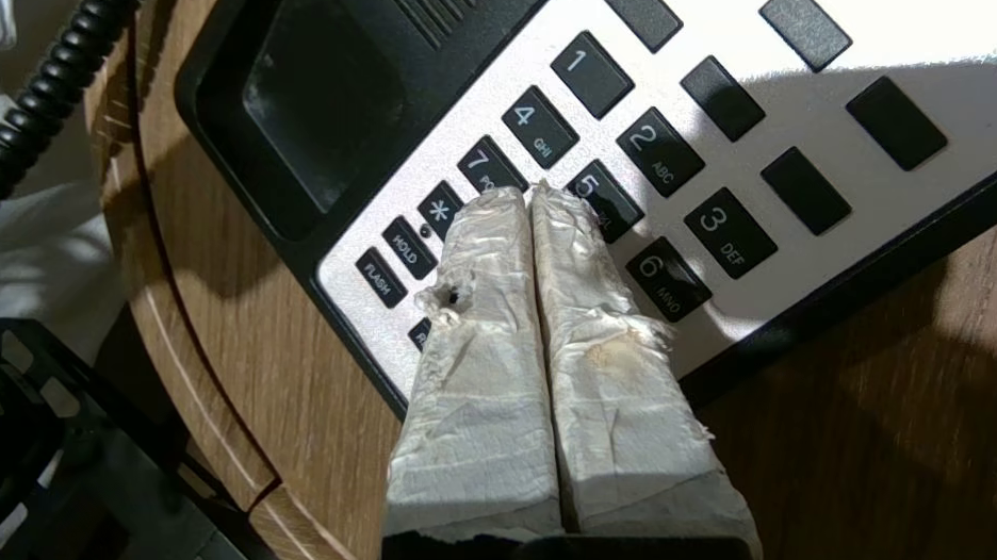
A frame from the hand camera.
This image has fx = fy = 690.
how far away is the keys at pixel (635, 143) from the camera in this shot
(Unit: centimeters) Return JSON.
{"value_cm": 12.9}
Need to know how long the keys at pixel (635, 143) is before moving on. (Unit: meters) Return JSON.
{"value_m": 0.015}
